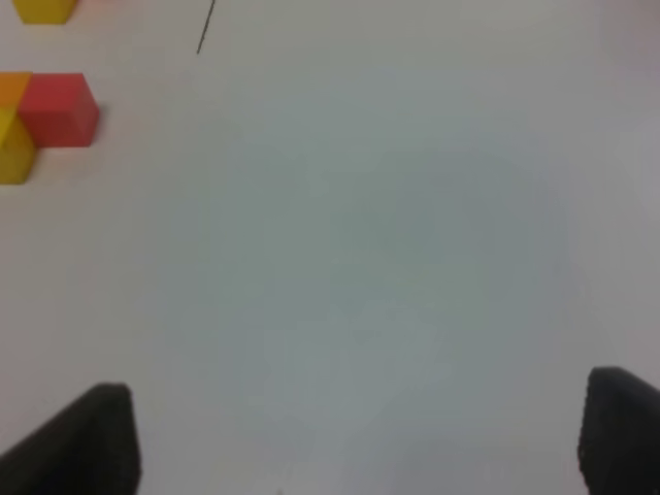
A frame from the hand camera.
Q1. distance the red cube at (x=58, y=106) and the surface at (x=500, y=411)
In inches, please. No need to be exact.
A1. 15 inches

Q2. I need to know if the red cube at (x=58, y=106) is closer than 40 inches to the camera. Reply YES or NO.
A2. YES

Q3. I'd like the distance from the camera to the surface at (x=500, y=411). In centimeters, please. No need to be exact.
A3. 35 centimeters

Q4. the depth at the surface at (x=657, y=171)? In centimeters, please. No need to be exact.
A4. 45 centimeters

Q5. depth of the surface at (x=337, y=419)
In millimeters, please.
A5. 356 millimeters

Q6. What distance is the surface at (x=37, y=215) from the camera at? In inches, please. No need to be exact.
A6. 18 inches

